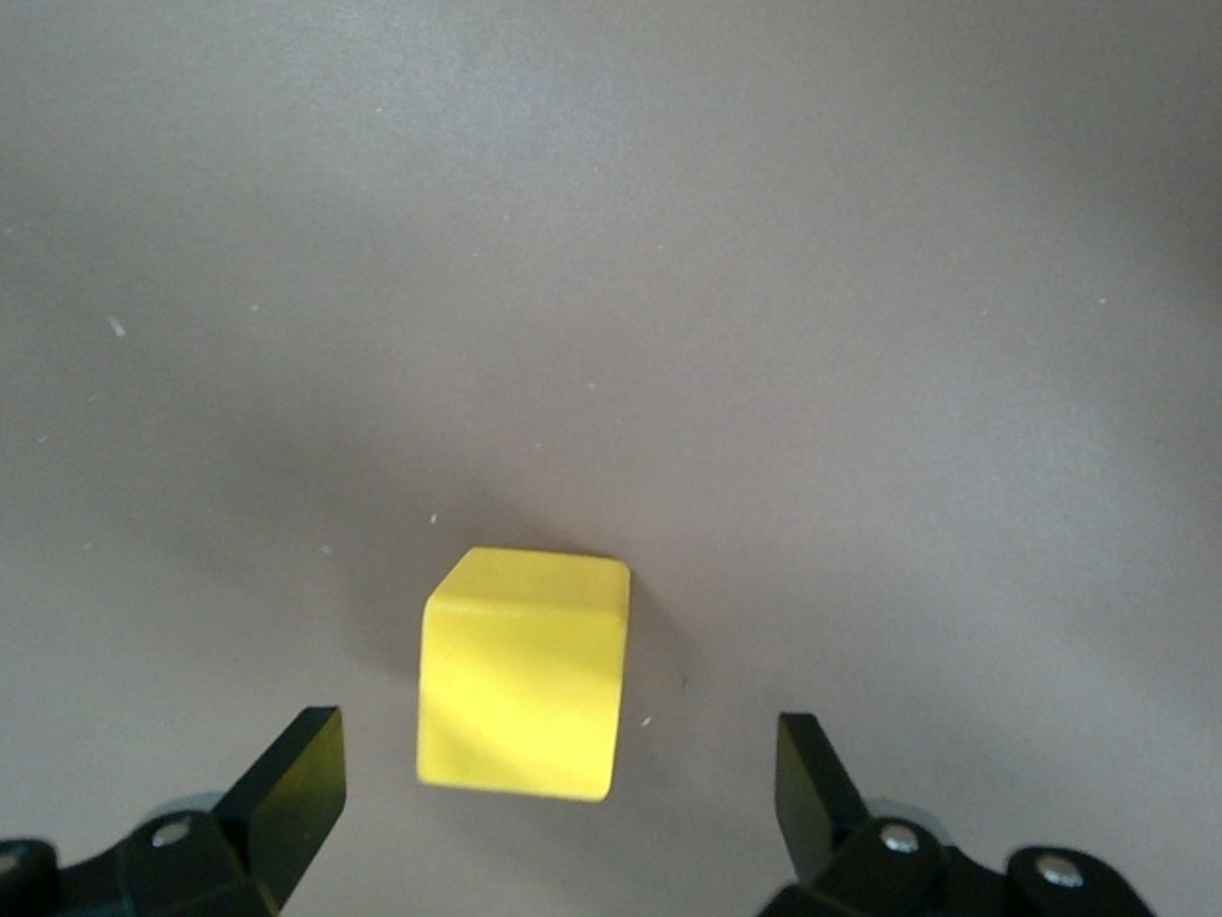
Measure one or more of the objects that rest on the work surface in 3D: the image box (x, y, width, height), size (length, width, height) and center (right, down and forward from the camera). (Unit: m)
yellow cube: [416, 548, 214, 252]; [0.048, 0.047, 0.055]; [-0.021, 0.052, 0.199] m

